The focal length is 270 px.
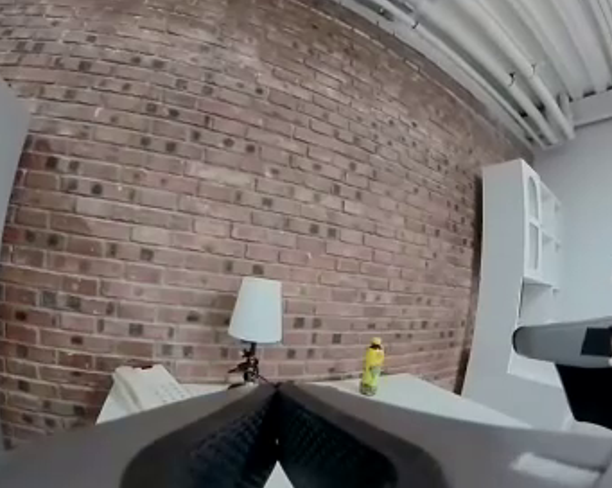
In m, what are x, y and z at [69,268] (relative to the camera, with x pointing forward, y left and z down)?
(0.623, 0.686, 0.065)

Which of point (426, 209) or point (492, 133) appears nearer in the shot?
point (426, 209)

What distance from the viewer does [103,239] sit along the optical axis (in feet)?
2.221

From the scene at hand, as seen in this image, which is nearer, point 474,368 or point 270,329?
point 270,329

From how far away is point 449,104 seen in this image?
1551 millimetres

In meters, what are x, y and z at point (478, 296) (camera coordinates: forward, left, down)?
(1.483, -1.036, 0.307)

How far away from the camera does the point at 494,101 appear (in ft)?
5.967

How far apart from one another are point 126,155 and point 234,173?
350 mm

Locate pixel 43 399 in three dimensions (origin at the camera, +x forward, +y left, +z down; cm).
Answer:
(54.4, 80.1, 47.9)

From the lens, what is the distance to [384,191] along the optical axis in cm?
120.4

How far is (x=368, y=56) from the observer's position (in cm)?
123.0

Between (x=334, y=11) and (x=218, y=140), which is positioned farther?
(x=334, y=11)

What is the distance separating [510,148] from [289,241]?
7.410ft

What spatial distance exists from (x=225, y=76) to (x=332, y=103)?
0.459 meters

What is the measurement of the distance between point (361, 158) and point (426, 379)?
46.56 inches

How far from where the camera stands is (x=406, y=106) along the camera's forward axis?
1.329 meters

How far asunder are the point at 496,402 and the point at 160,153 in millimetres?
1976

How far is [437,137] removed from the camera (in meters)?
1.438

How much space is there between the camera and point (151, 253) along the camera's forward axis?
2.441 ft

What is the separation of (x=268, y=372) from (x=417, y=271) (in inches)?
33.19

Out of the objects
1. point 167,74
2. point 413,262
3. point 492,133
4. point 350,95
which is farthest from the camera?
point 492,133

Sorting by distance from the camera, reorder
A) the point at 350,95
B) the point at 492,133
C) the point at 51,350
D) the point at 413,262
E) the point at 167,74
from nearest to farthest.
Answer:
the point at 51,350
the point at 167,74
the point at 350,95
the point at 413,262
the point at 492,133

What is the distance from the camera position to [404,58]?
1.378 metres
